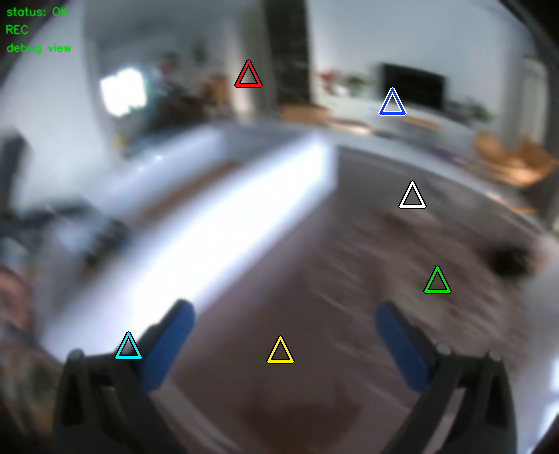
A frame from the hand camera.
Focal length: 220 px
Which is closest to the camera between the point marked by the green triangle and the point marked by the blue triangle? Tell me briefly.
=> Closer: the point marked by the green triangle
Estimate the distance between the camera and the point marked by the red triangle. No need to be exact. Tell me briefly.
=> The depth is 3162 mm.
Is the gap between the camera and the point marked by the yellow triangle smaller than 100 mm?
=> Nope.
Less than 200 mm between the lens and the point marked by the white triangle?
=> Nope.
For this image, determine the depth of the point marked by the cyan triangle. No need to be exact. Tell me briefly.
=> Roughly 65 mm.
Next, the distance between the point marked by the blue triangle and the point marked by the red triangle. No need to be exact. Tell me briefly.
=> Estimated: 2662 mm.
